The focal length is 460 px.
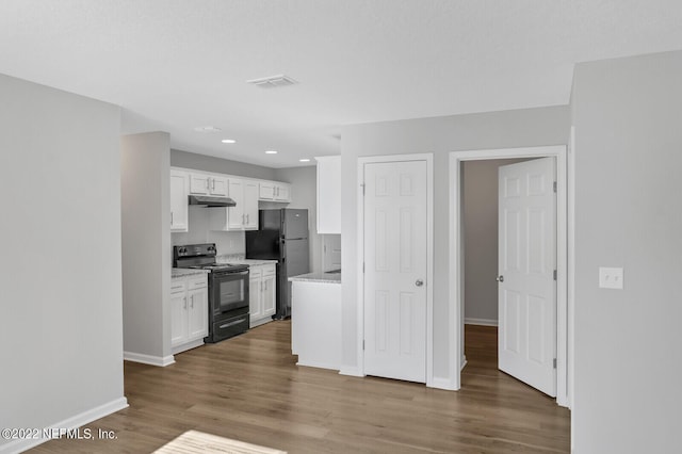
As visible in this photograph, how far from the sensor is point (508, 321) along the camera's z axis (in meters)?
4.57

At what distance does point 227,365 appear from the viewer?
4977mm

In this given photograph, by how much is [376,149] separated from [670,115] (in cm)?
241

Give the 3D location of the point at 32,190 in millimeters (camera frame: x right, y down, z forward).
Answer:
(-2142, -255, 3201)

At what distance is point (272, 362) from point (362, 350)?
1108 mm

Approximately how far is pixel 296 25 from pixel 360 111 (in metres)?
1.80

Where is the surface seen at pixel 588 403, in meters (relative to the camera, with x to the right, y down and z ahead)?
(1.51, 1.08, 2.82)

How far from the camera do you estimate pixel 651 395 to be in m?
2.68

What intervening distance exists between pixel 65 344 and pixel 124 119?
2136mm

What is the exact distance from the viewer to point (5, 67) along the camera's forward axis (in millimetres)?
2895

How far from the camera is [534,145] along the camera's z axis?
3.91m

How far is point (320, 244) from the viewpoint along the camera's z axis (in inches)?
309

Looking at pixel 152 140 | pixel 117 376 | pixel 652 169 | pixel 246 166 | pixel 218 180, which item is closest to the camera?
pixel 652 169

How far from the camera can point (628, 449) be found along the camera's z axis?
2.71 metres

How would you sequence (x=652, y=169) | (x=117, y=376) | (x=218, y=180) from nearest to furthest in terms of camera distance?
(x=652, y=169)
(x=117, y=376)
(x=218, y=180)

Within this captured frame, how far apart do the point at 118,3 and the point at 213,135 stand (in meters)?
3.14

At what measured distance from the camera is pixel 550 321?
157 inches

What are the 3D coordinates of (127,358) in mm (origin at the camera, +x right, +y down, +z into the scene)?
(-2402, 1479, 5184)

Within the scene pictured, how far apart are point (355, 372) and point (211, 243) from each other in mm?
3216

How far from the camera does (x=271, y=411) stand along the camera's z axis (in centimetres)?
372

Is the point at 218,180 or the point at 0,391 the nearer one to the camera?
the point at 0,391

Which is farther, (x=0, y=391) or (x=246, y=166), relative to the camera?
(x=246, y=166)

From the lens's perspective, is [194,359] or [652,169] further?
[194,359]
